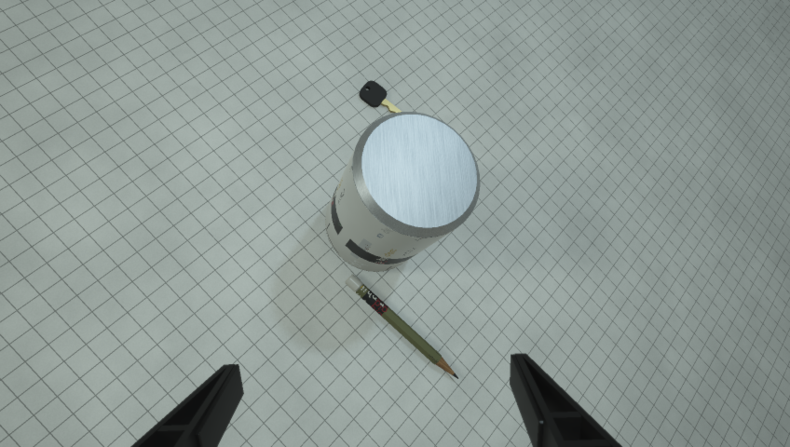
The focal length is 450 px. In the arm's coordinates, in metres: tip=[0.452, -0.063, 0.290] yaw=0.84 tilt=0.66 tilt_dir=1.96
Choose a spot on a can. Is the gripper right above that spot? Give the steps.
Can: pixel (401, 191)
Where the gripper would land if lowered straight down: (305, 365)
Gap right in the image ≈ 0.037 m
Gap up in the image ≈ 0.087 m
Image right, in the arm's axes = (cos(yaw), sin(yaw)) = (cos(0.84), sin(0.84)) = (0.667, 0.745)
Image up, in the arm's axes = (-sin(yaw), cos(yaw)) = (-0.745, 0.667)
Move = gap right × image right + gap up × image up = 0.037 × (0.667, 0.745) + 0.087 × (-0.745, 0.667) = (-0.040, 0.086) m
Goal = tip + move = (0.452, -0.063) + (-0.040, 0.086) = (0.412, 0.023) m
Distance to move = √((-0.040)² + 0.086²) = 0.095 m
Lined up (within 0.02 m)? 0.095 ≥ 0.02, so no
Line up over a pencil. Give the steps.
Pencil: pixel (398, 323)
Where the gripper would land if lowered straight down: (305, 365)
Gap right in the image ≈ 0.064 m
Gap up in the image ≈ 0.026 m
Image right, in the arm's axes = (cos(yaw), sin(yaw)) = (cos(0.84), sin(0.84)) = (0.667, 0.745)
Image up, in the arm's axes = (-sin(yaw), cos(yaw)) = (-0.745, 0.667)
Move = gap right × image right + gap up × image up = 0.064 × (0.667, 0.745) + 0.026 × (-0.745, 0.667) = (0.023, 0.065) m
Goal = tip + move = (0.452, -0.063) + (0.023, 0.065) = (0.475, 0.002) m
Distance to move = √(0.023² + 0.065²) = 0.069 m
Already lined up (within 0.02 m)? 0.069 ≥ 0.02, so no
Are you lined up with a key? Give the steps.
Key: pixel (376, 96)
Where the gripper would land if lowered straight down: (305, 365)
Gap right in the image ≈ 0.054 m
Gap up in the image ≈ 0.211 m
Image right, in the arm's axes = (cos(yaw), sin(yaw)) = (cos(0.84), sin(0.84)) = (0.667, 0.745)
Image up, in the arm's axes = (-sin(yaw), cos(yaw)) = (-0.745, 0.667)
Move = gap right × image right + gap up × image up = 0.054 × (0.667, 0.745) + 0.211 × (-0.745, 0.667) = (-0.121, 0.181) m
Goal = tip + move = (0.452, -0.063) + (-0.121, 0.181) = (0.331, 0.118) m
Distance to move = √((-0.121)² + 0.181²) = 0.218 m
Lined up (within 0.02 m)? 0.218 ≥ 0.02, so no
